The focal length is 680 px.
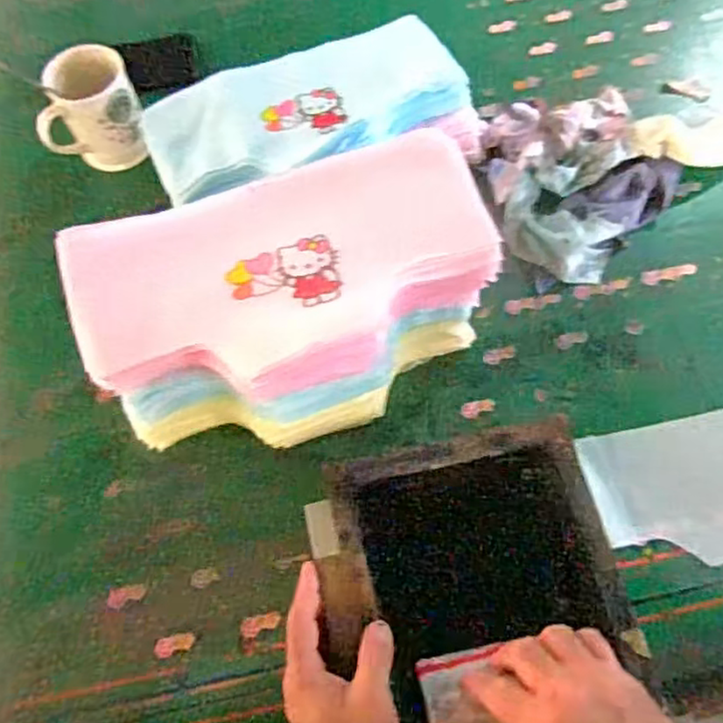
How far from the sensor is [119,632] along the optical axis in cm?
61.7

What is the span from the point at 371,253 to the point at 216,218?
132 millimetres

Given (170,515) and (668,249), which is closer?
(170,515)

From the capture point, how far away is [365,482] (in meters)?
0.606

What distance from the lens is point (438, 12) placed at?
92.8 centimetres

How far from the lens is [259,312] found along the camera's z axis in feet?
1.691

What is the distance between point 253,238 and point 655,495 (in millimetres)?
430

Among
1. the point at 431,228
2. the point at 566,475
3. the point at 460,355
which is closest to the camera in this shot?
the point at 431,228

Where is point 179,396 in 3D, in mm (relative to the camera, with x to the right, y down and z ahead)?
(-155, 30, 580)

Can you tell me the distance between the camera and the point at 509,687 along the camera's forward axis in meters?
0.477

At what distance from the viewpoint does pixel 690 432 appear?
0.648 metres

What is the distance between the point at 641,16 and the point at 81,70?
70.8cm

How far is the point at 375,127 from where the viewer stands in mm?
692

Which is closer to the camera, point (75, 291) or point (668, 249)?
point (75, 291)

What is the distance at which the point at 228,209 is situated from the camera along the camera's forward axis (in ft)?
1.821

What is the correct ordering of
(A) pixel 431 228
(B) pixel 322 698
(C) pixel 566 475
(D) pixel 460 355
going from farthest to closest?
(D) pixel 460 355 → (C) pixel 566 475 → (A) pixel 431 228 → (B) pixel 322 698

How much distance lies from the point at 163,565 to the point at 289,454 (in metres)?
0.155

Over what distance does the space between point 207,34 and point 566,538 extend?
30.66 inches

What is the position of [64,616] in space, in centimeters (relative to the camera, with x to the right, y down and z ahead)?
(-27.1, 23.3, 62.1)

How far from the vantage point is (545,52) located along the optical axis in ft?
2.905

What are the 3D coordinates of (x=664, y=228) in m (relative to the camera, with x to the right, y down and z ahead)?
(0.335, -0.147, 0.751)

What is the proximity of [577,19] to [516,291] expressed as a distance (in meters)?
0.441
